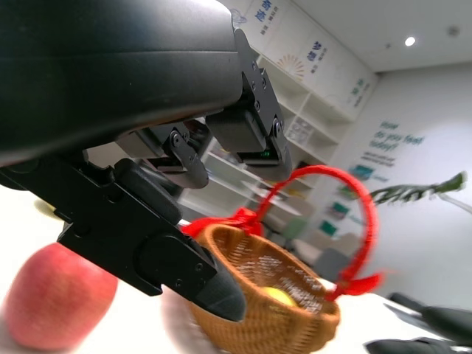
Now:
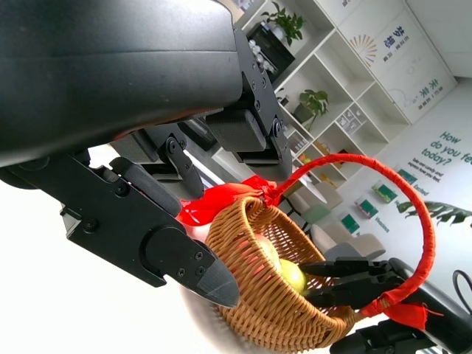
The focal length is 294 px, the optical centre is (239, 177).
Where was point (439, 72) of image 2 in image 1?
[361, 72]
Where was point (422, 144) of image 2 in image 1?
[367, 138]
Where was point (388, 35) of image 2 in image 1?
[308, 51]
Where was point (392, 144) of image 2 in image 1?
[342, 144]
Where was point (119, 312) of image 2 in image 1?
out of view
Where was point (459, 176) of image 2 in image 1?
[408, 157]
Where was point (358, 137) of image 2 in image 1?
[311, 145]
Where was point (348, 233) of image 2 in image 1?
[328, 238]
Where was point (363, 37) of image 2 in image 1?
[288, 57]
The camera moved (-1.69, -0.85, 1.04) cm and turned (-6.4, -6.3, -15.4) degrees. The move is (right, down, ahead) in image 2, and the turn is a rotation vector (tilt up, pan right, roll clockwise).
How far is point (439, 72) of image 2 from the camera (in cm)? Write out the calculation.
In image 1: (361, 72)
Lens distortion: small
With the camera's turn undone = (361, 72) rotated by (6.4, 6.3, 15.4) degrees = (438, 71)
Disparity in x = 438 - 439 = -1 px, too small to triangulate
Depth ≈ 350.2 cm
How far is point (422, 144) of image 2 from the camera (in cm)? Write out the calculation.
In image 1: (367, 138)
Lens distortion: small
With the camera's turn undone = (367, 138) rotated by (6.4, 6.3, 15.4) degrees = (420, 144)
Disparity in x = 420 - 422 = -2 px, too small to triangulate
Depth ≈ 341.1 cm
